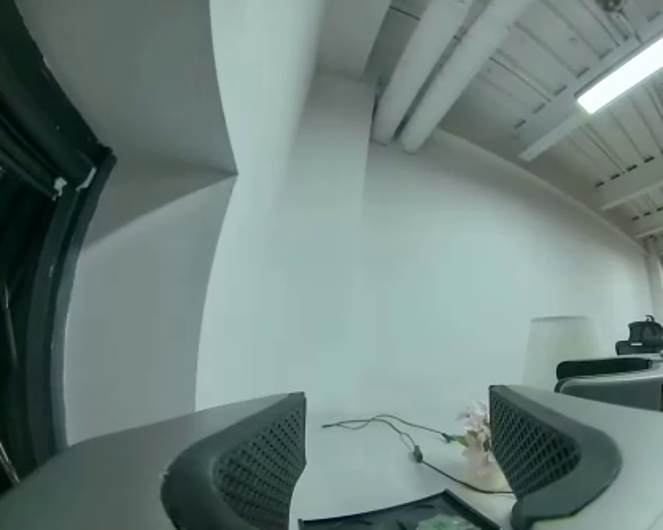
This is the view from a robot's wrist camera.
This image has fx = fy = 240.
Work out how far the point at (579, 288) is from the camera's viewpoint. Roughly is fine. The camera is 146 centimetres from the point at (579, 288).
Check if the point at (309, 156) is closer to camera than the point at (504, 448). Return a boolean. false
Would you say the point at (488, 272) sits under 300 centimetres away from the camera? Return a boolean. true
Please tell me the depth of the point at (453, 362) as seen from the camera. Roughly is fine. Depth: 119 centimetres.
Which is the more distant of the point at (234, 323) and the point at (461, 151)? The point at (461, 151) is more distant.
